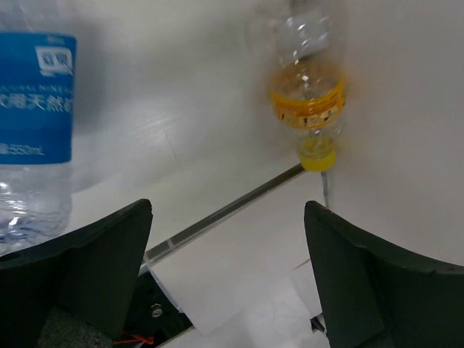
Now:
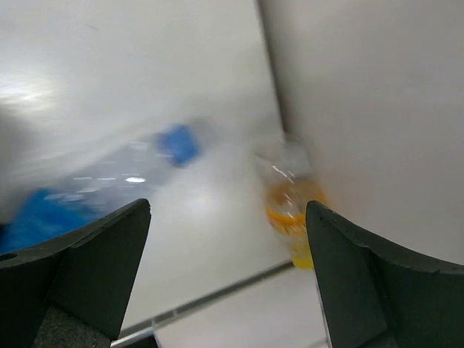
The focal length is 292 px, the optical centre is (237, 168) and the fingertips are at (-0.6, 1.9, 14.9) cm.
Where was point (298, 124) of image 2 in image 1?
out of view
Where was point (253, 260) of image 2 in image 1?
[255, 169]
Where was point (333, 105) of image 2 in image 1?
out of view
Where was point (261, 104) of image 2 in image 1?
out of view
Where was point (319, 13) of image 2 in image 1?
out of view
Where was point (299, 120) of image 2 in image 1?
out of view
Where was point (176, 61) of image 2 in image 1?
out of view
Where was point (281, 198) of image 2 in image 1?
[293, 79]
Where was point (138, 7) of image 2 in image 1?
out of view
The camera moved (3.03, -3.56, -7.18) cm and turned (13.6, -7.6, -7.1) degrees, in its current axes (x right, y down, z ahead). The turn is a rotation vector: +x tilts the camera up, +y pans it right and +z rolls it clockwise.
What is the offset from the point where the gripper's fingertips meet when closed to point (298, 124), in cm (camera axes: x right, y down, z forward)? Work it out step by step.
Match in image 1: out of view, so can't triangulate
Estimated depth ≈ 28.8 cm
Right of the camera = (x − centre x) × depth / focal length = (298 − 237) × 28.8 / 292 = 6.0 cm
Down from the camera = (y − centre y) × depth / focal length = (124 − 168) × 28.8 / 292 = -4.3 cm
From the fingertips = (right, down, depth) − fingertips = (6.0, -4.3, 28.8) − (-0.6, 1.9, 14.9) = (6.6, -6.2, 13.9) cm
Between the fingers? no
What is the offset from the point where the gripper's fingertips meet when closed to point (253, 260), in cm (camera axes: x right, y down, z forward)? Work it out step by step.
Match in image 1: (255, 169)
Lens distortion: small
Corrected for the turn = (255, 169) rotated by (-13.6, 7.6, 7.1) degrees = (291, 245)
Shift in x = 291 − 253 = 38 px
Pixels from centre = 291 − 237 = 54 px
Depth = (focal length × move right − pixels from centre × move ahead) / shift = (292 × 3.03 − 54 × (-7.18)) / 38 = (884.76 − (-387.72)) / 38 = 1272.48 / 38 = 33.5 cm
Right of the camera = (x − centre x) × depth / focal length = (253 − 237) × 33.5 / 292 = 1.8 cm
Down from the camera = (y − centre y) × depth / focal length = (260 − 168) × 33.5 / 292 = 10.6 cm
From the fingertips = (right, down, depth) − fingertips = (1.8, 10.6, 33.5) − (-0.6, 1.9, 14.9) = (2.4, 8.7, 18.6) cm
Between the fingers? no
